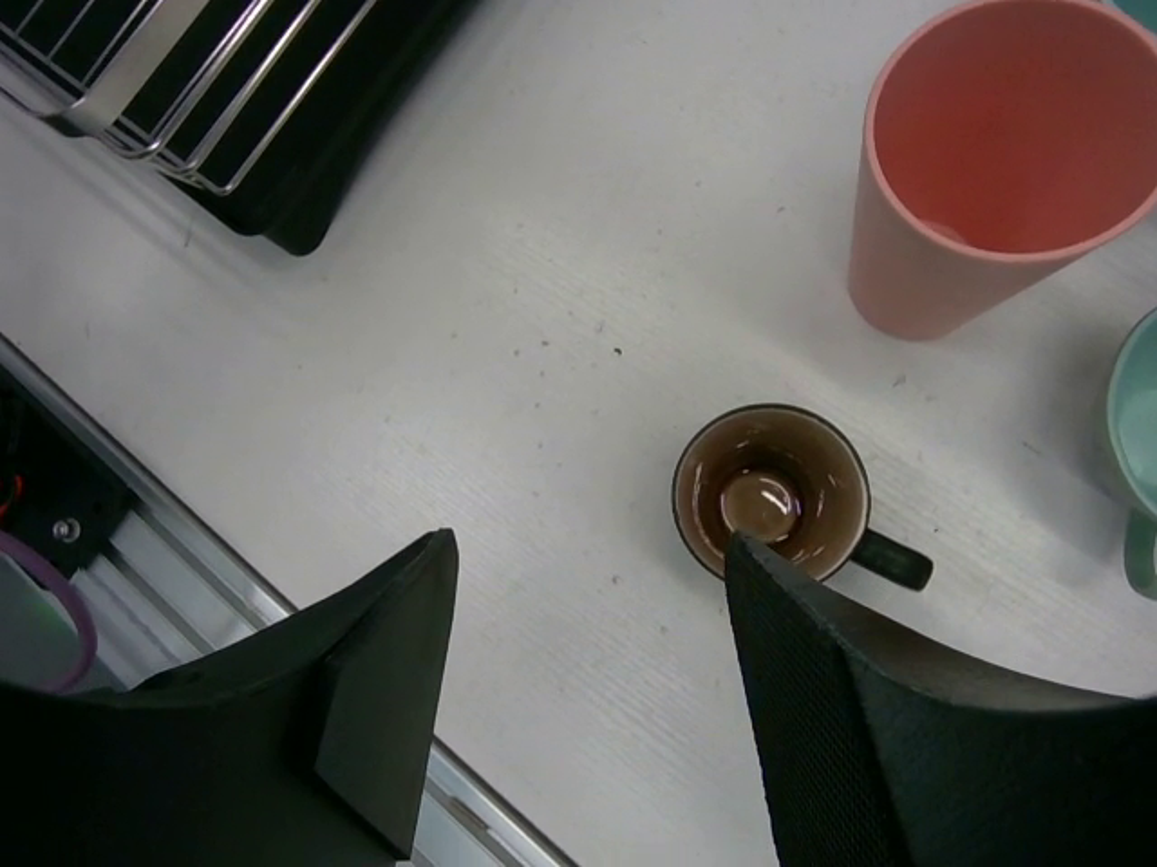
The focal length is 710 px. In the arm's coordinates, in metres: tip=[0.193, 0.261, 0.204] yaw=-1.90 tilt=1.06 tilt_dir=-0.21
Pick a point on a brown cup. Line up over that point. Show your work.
Brown cup: at (769, 474)
Where the gripper would land: (676, 551)
Error right in the image ≈ 0.043 m
Error up in the image ≈ 0.034 m
Image right, in the arm's axes = (cos(yaw), sin(yaw)) = (cos(-1.90), sin(-1.90)) = (-0.323, -0.946)
Image up, in the arm's axes = (-sin(yaw), cos(yaw)) = (0.946, -0.323)
Move = error right × image right + error up × image up = 0.043 × (-0.323, -0.946) + 0.034 × (0.946, -0.323) = (0.018, -0.052) m
Goal = tip + move = (0.193, 0.261) + (0.018, -0.052) = (0.211, 0.209) m
Length of the move = √(0.018² + (-0.052)²) = 0.055 m
Lined up already (within 0.02 m)? 0.055 ≥ 0.02, so no
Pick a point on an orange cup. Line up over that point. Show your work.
Orange cup: at (1009, 154)
Where the gripper would land: (676, 551)
Error right in the image ≈ 0.133 m
Error up in the image ≈ 0.140 m
Image right, in the arm's axes = (cos(yaw), sin(yaw)) = (cos(-1.90), sin(-1.90)) = (-0.323, -0.946)
Image up, in the arm's axes = (-sin(yaw), cos(yaw)) = (0.946, -0.323)
Move = error right × image right + error up × image up = 0.133 × (-0.323, -0.946) + 0.140 × (0.946, -0.323) = (0.089, -0.171) m
Goal = tip + move = (0.193, 0.261) + (0.089, -0.171) = (0.282, 0.090) m
Length of the move = √(0.089² + (-0.171)²) = 0.193 m
Lined up already (within 0.02 m)? 0.193 ≥ 0.02, so no
